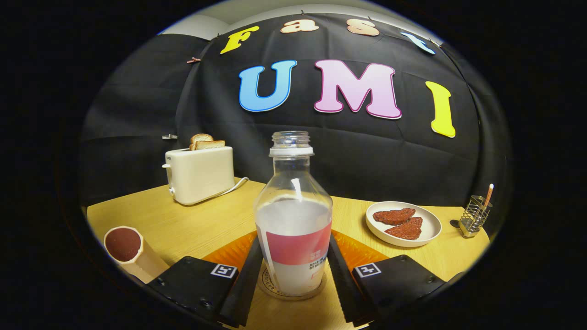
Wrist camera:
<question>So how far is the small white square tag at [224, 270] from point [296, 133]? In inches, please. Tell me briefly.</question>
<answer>Close to 4.5 in.</answer>
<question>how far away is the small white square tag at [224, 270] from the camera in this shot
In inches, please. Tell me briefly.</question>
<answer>Depth: 2.5 in.</answer>
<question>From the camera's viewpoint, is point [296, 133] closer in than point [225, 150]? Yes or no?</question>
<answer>yes</answer>
